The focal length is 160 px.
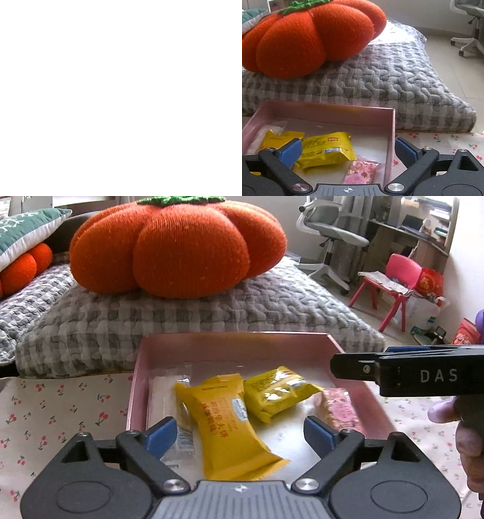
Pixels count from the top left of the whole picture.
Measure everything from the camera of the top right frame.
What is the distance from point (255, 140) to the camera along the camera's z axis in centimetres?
23.8

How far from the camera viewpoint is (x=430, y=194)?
50mm

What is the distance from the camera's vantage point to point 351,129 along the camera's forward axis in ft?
0.908

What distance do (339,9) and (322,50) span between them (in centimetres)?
9.3

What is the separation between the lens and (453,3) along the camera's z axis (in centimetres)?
118.0

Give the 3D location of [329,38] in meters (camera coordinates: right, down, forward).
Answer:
(-0.056, -0.101, 0.260)

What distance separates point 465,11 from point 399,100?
4.845ft

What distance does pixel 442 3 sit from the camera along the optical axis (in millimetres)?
1575

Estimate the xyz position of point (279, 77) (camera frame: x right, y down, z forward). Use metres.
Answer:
(-0.160, -0.041, 0.282)

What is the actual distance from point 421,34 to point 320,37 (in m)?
0.535

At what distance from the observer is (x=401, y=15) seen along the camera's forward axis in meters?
1.797

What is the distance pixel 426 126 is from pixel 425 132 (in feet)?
0.035

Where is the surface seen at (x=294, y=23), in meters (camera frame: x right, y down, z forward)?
(-0.120, -0.137, 0.250)

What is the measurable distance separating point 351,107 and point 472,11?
151.2cm

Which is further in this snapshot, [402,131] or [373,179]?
[402,131]

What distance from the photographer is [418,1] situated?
164.1 cm

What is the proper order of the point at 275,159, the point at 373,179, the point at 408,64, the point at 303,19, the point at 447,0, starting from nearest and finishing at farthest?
the point at 275,159 → the point at 373,179 → the point at 303,19 → the point at 408,64 → the point at 447,0

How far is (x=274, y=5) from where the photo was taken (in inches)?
49.06

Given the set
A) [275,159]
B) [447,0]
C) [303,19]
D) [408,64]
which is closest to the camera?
[275,159]

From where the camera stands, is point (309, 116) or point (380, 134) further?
point (309, 116)

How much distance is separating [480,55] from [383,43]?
5.113 feet

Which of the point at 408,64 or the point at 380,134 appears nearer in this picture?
the point at 380,134

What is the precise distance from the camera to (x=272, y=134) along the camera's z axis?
235 millimetres
